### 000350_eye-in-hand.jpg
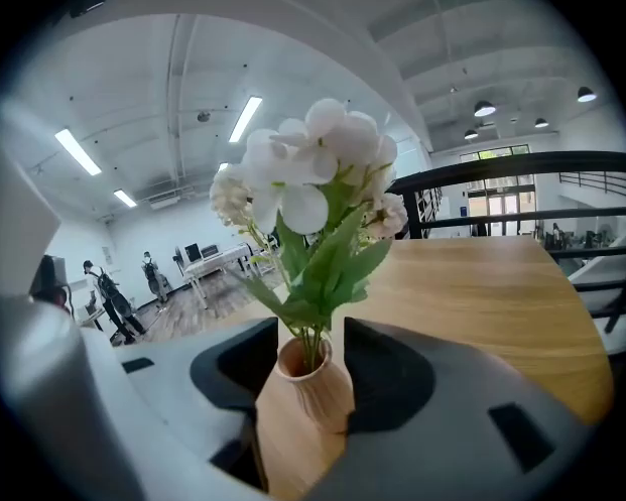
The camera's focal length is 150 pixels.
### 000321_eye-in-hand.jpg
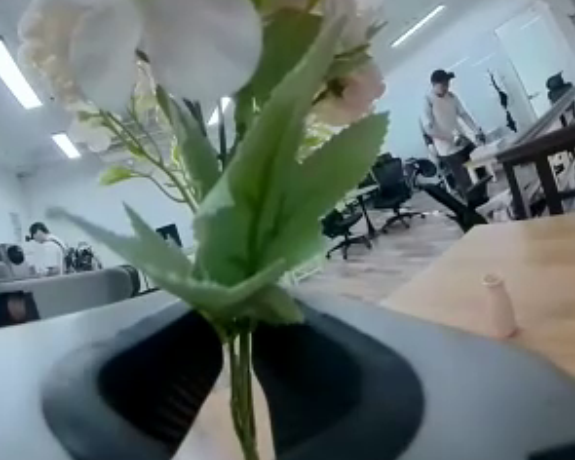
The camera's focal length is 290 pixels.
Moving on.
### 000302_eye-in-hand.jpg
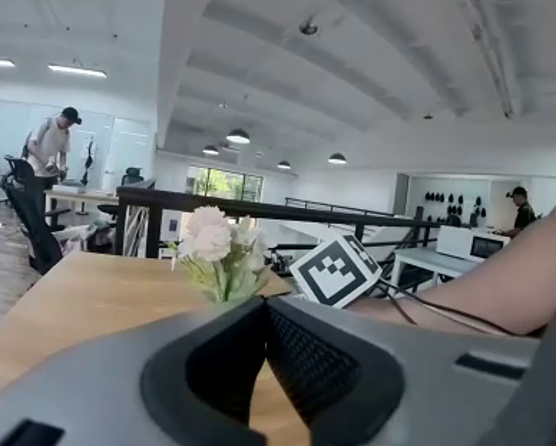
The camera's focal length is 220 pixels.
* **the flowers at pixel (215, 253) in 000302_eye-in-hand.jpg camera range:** 0.26 m
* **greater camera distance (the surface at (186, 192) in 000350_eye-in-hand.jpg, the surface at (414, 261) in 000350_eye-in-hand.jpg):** The surface at (186, 192) in 000350_eye-in-hand.jpg
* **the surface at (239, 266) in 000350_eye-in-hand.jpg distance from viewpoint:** 4.51 m
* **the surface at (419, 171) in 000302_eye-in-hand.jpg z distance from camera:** 5.20 m
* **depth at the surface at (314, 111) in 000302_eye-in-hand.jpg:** 5.27 m
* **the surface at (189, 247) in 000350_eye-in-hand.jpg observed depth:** 3.70 m
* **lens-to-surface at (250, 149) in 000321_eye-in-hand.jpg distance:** 0.08 m
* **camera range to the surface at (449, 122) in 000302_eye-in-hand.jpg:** 4.43 m
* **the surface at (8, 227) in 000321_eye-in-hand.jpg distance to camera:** 3.91 m
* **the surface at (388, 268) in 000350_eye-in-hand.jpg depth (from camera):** 0.45 m
